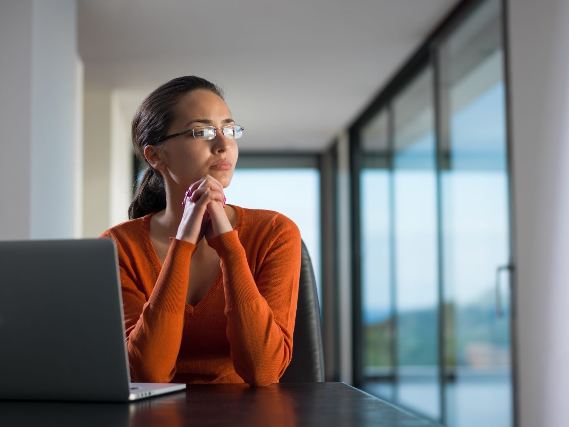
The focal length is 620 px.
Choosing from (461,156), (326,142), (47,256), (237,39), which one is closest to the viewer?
(47,256)

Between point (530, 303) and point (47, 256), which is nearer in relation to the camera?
point (47, 256)

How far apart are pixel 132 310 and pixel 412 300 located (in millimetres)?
3184

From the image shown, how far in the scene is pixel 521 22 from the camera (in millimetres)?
2441

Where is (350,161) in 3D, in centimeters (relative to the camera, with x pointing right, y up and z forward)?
(66, 53, 624)

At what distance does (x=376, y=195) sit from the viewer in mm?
5273

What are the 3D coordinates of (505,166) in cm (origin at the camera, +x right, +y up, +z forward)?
(94, 20, 265)

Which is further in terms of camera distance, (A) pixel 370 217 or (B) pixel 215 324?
(A) pixel 370 217

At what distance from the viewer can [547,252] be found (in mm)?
2213

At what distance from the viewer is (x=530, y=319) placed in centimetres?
237

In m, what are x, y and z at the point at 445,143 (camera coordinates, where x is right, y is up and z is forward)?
(0.92, 0.40, 3.54)

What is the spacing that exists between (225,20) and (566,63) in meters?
2.03

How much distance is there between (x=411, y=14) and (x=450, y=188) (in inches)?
39.1

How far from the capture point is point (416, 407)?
4.22 m

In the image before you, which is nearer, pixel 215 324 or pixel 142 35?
pixel 215 324

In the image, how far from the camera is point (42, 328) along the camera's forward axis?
825mm

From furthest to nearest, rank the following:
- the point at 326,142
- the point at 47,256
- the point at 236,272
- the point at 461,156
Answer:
the point at 326,142, the point at 461,156, the point at 236,272, the point at 47,256

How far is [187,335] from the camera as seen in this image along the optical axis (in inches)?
53.8

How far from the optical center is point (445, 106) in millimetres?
3541

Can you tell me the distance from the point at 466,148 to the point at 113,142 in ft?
9.70

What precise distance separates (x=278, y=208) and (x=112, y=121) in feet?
8.97

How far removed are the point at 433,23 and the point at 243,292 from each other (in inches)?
111

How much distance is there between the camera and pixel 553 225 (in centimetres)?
217
